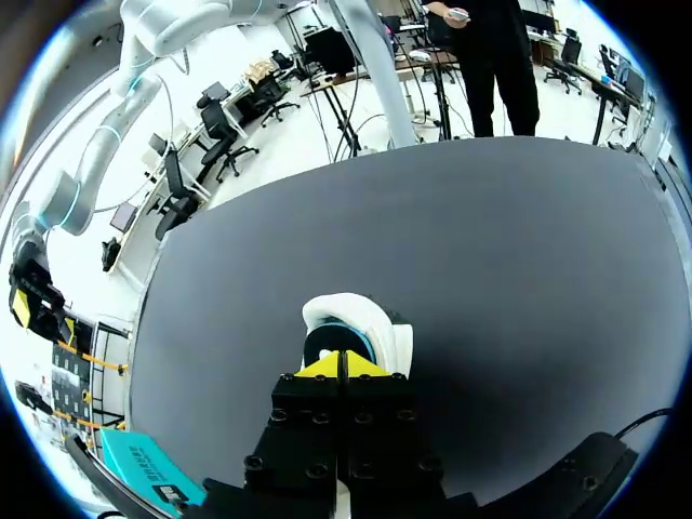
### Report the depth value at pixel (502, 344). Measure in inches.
7.5 inches

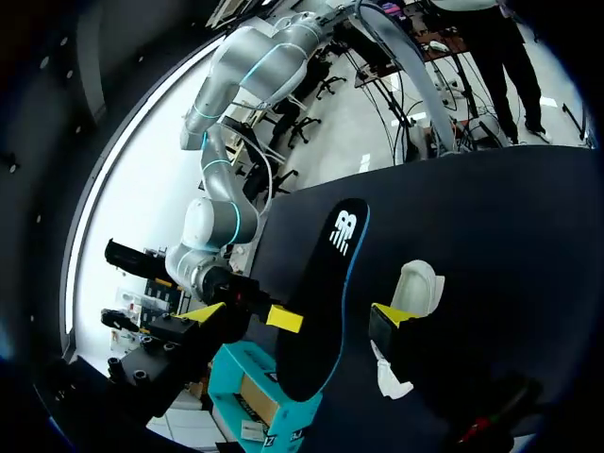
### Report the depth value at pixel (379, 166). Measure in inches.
62.4 inches

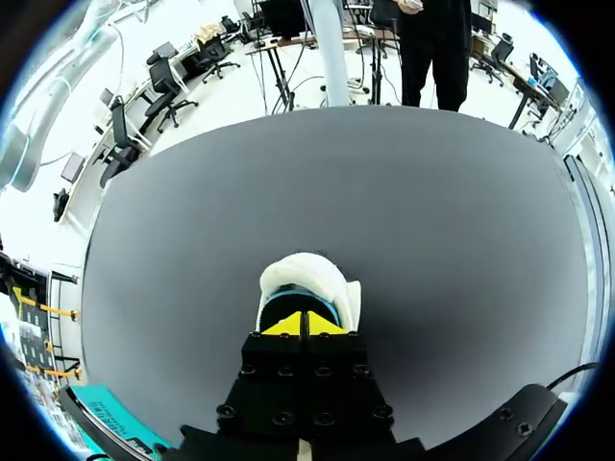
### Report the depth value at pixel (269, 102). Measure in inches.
63.5 inches

